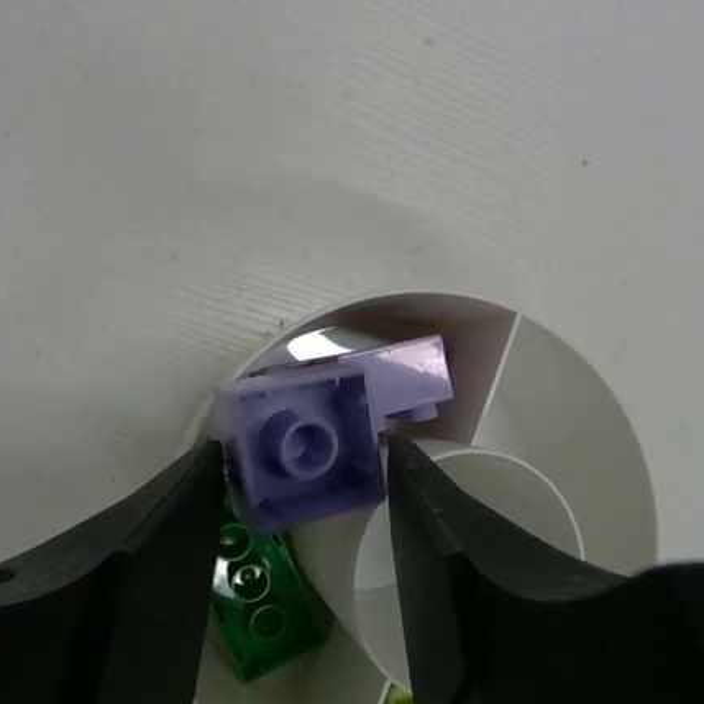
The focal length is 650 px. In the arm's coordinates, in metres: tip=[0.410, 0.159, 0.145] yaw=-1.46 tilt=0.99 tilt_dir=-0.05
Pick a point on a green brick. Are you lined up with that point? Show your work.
Green brick: pixel (265, 617)
Spot straight below the gripper: (305, 452)
Error right in the image: about 0.000 m
Error up in the image: about -0.056 m
Image right, in the arm's axes = (cos(yaw), sin(yaw)) = (cos(-1.46), sin(-1.46)) = (0.111, -0.994)
Image up, in the arm's axes = (-sin(yaw), cos(yaw)) = (0.994, 0.111)
Move = error right * image right + error up * image up = 0.000 * (0.111, -0.994) + (-0.056) * (0.994, 0.111) = (-0.056, -0.006) m
Goal = tip + move = (0.410, 0.159) + (-0.056, -0.006) = (0.354, 0.153) m
Length of the move = sqrt((-0.056)^2 + (-0.006)^2) = 0.056 m
Lined up (within 0.02 m)? 0.056 >= 0.02, so no
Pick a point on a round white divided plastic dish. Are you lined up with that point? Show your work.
Round white divided plastic dish: pixel (534, 437)
Spot straight below the gripper: (305, 452)
Error right in the image: about 0.091 m
Error up in the image: about 0.002 m
Image right, in the arm's axes = (cos(yaw), sin(yaw)) = (cos(-1.46), sin(-1.46)) = (0.111, -0.994)
Image up, in the arm's axes = (-sin(yaw), cos(yaw)) = (0.994, 0.111)
Move = error right * image right + error up * image up = 0.091 * (0.111, -0.994) + 0.002 * (0.994, 0.111) = (0.012, -0.090) m
Goal = tip + move = (0.410, 0.159) + (0.012, -0.090) = (0.422, 0.069) m
Length of the move = sqrt(0.012^2 + (-0.090)^2) = 0.091 m
Lined up (within 0.02 m)? 0.091 >= 0.02, so no
